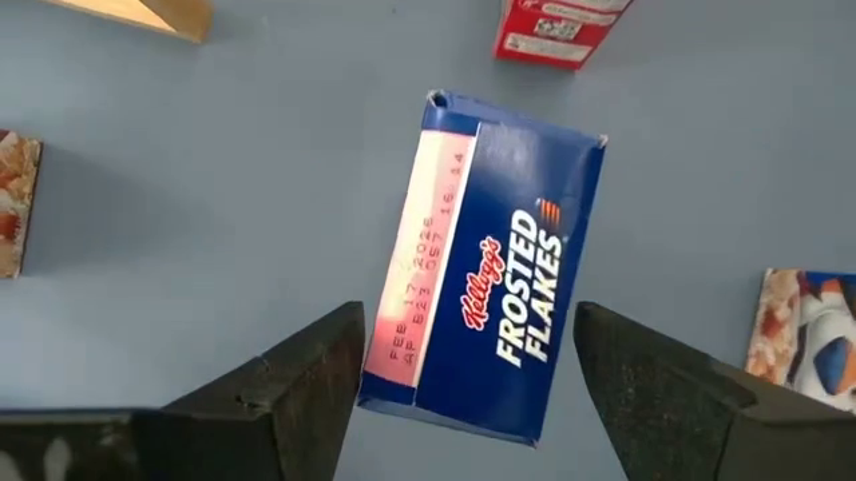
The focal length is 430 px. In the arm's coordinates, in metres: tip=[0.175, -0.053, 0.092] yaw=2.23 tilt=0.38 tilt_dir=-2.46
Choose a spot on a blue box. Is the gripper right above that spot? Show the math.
Blue box: at (459, 368)
Going straight down, the gripper lands at: (471, 320)
Offset right in the image ≈ -0.004 m
Offset up in the image ≈ -0.010 m
Image right, in the arm's axes = (cos(yaw), sin(yaw)) = (cos(2.23), sin(2.23)) = (-0.612, 0.790)
Image up, in the arm's axes = (-sin(yaw), cos(yaw)) = (-0.790, -0.612)
Move = offset right × image right + offset up × image up = -0.004 × (-0.612, 0.790) + (-0.010) × (-0.790, -0.612) = (0.010, 0.003) m
Target = tip + move = (0.175, -0.053) + (0.010, 0.003) = (0.185, -0.050) m
Length of the move = √(0.010² + 0.003²) = 0.010 m
Lined up (within 0.02 m)? 0.010 < 0.02, so yes
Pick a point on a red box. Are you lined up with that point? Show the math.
Red box: at (554, 31)
Going straight down, the gripper lands at: (471, 320)
Offset right in the image ≈ 0.039 m
Offset up in the image ≈ 0.108 m
Image right, in the arm's axes = (cos(yaw), sin(yaw)) = (cos(2.23), sin(2.23)) = (-0.612, 0.790)
Image up, in the arm's axes = (-sin(yaw), cos(yaw)) = (-0.790, -0.612)
Move = offset right × image right + offset up × image up = 0.039 × (-0.612, 0.790) + 0.108 × (-0.790, -0.612) = (-0.109, -0.035) m
Target = tip + move = (0.175, -0.053) + (-0.109, -0.035) = (0.066, -0.088) m
Length of the move = √((-0.109)² + (-0.035)²) = 0.114 m
Lined up (within 0.02 m)? 0.114 ≥ 0.02, so no
